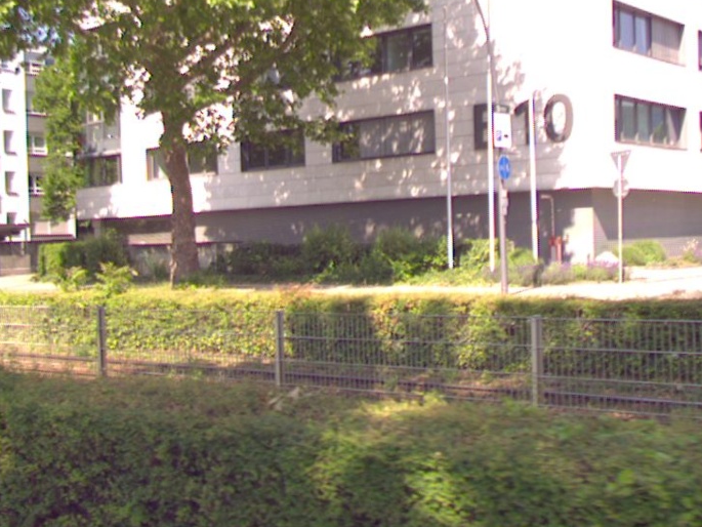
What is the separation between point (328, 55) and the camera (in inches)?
1234

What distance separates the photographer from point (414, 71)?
39915mm

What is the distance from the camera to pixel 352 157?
4822cm

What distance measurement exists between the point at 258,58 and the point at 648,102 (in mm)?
15528

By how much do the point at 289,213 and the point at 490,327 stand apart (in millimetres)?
34523

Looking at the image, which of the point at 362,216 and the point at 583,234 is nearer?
the point at 583,234

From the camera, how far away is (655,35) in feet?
130

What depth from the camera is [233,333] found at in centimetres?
1372

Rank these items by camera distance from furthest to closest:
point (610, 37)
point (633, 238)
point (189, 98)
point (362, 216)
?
1. point (362, 216)
2. point (633, 238)
3. point (610, 37)
4. point (189, 98)

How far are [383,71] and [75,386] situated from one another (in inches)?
1259

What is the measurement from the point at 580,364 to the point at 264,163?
1417 inches

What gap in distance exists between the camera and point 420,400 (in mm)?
8711

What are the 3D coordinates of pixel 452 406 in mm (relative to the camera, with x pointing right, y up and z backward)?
(804, -1103, -8173)

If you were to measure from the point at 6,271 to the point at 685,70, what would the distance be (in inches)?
1275

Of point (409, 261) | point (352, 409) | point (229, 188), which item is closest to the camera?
point (352, 409)

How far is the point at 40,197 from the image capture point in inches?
2784

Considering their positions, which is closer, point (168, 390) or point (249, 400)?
point (249, 400)

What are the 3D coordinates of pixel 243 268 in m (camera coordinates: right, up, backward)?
(-3.80, -0.17, -35.97)

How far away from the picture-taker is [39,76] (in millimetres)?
70672

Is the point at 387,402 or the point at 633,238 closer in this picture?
the point at 387,402

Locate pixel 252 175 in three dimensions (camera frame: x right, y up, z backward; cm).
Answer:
(-441, 383, -4583)

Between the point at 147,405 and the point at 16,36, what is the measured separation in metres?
24.1

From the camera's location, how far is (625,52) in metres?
37.1
